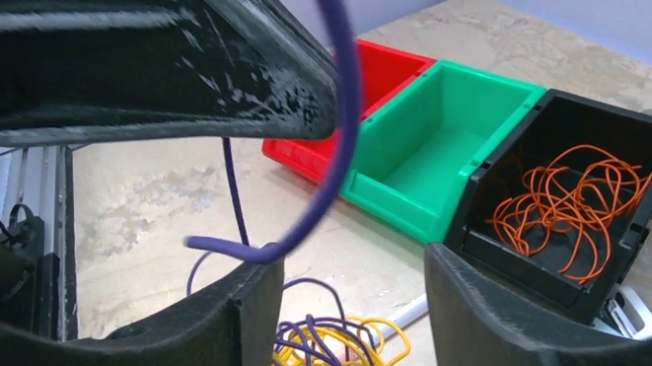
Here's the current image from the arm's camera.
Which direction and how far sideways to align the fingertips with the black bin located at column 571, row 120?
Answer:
right 197 mm
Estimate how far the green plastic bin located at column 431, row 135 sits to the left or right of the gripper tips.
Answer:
right 87 mm
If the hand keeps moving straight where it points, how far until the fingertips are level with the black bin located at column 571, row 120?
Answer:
222 mm
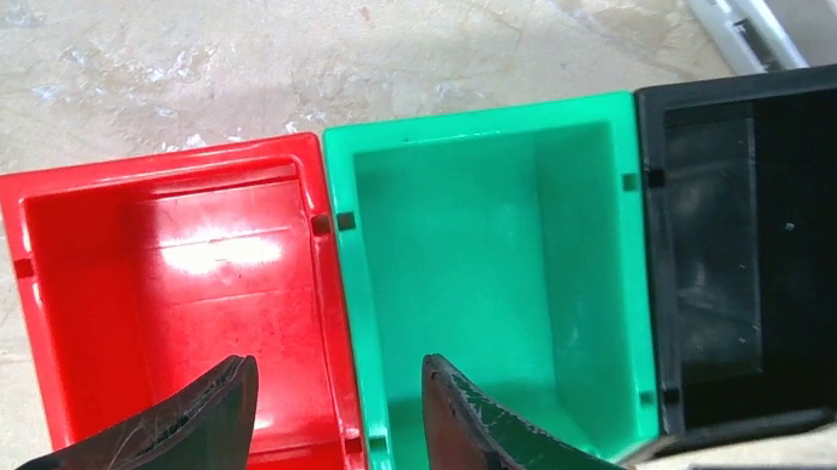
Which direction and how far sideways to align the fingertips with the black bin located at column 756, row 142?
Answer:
right 217 mm
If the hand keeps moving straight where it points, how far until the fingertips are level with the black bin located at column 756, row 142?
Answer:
158 mm
